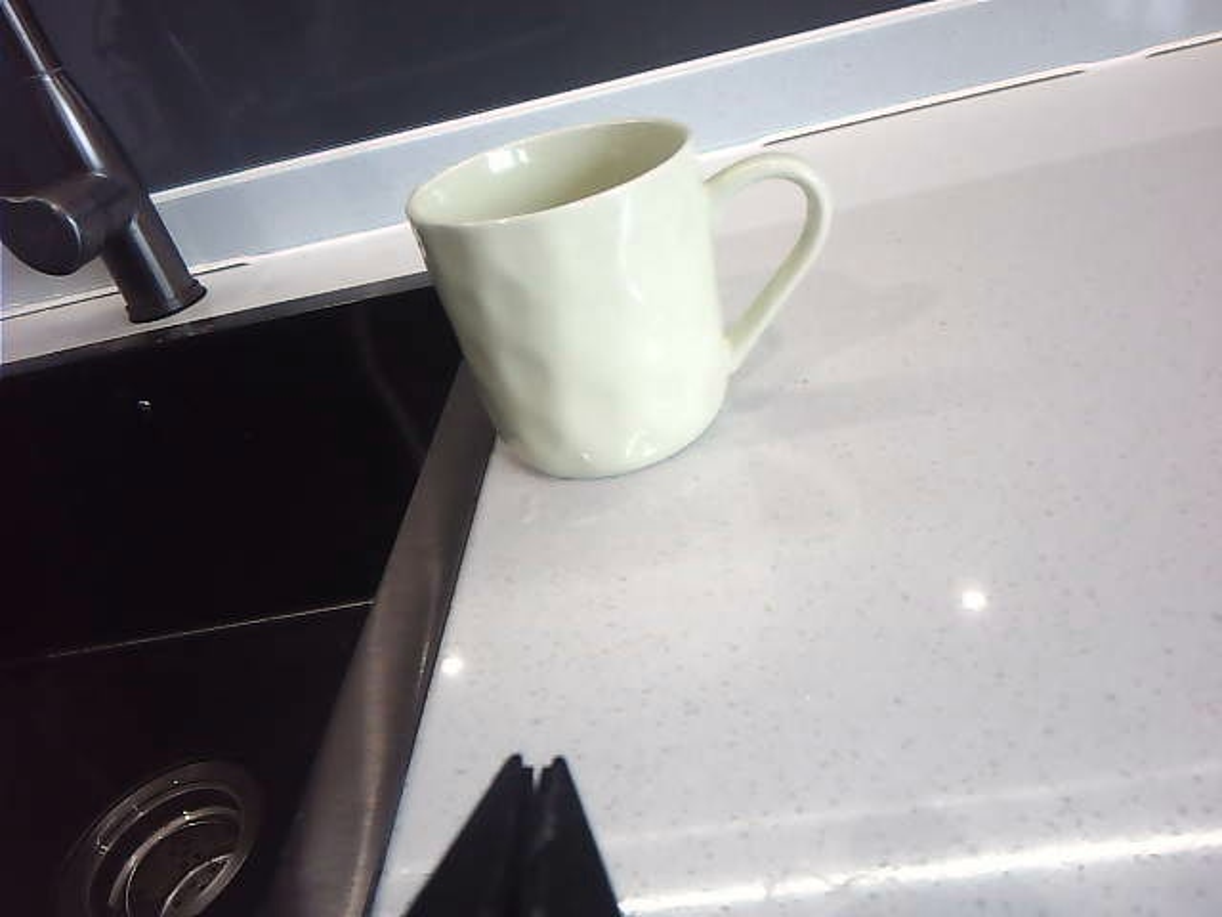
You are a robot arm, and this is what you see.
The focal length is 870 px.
Q1. Before the grasp: does the mug fit within a 7.6cm grip aperture? Reply YES or NO.
A1. NO

Q2. depth of the mug
A2. ~24cm

Q3. How far is the curved faucet from where the picture was taken?
A3. ~47cm

Q4. Not the pixel distance, the real one: how far is the mug at (566, 239) from the curved faucet at (73, 199)?
A4. ~38cm

